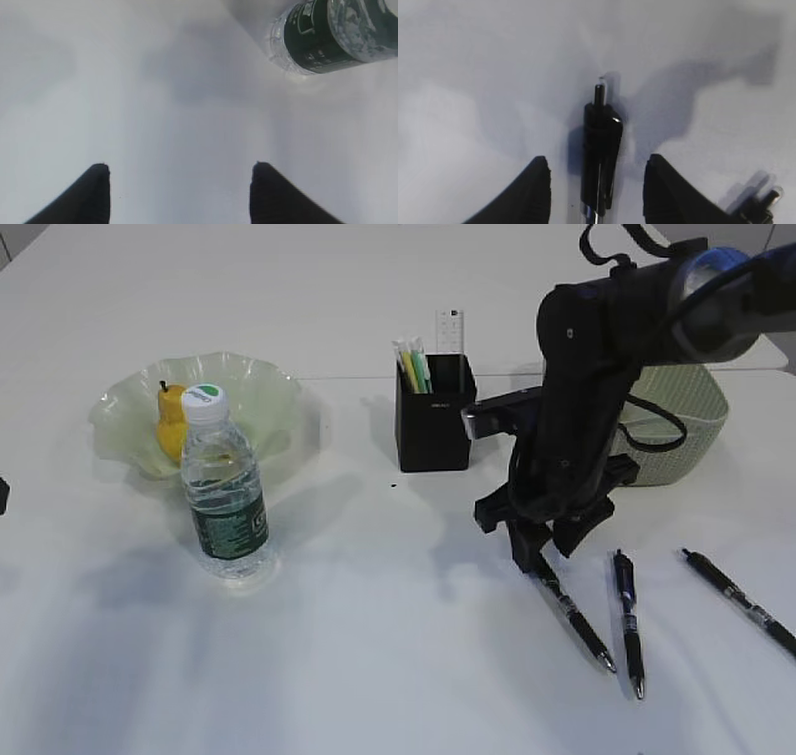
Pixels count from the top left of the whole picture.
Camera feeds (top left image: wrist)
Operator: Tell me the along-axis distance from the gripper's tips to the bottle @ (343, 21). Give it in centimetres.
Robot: 9.3 cm
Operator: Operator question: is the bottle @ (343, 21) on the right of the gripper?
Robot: yes
